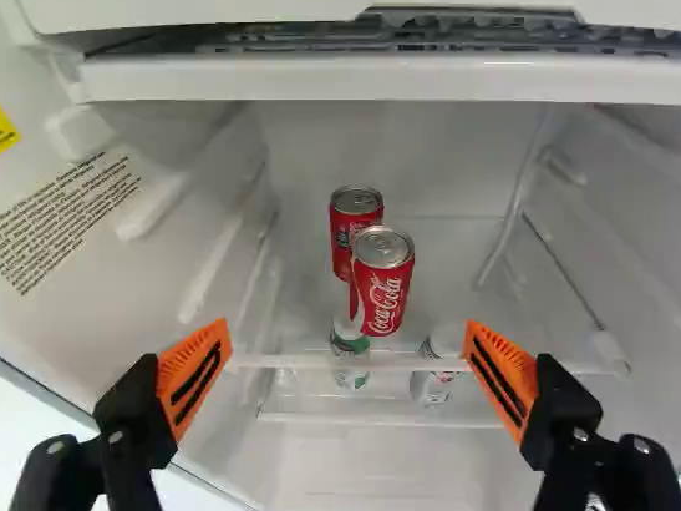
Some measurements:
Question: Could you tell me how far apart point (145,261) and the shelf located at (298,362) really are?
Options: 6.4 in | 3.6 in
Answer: 6.4 in

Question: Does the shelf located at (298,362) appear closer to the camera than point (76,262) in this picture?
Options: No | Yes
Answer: No

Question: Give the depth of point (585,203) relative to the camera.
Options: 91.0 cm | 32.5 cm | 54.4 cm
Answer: 32.5 cm

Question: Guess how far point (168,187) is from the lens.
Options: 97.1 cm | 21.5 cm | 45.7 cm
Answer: 21.5 cm

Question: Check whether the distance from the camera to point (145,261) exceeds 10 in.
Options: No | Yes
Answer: No

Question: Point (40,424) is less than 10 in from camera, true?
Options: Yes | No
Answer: No

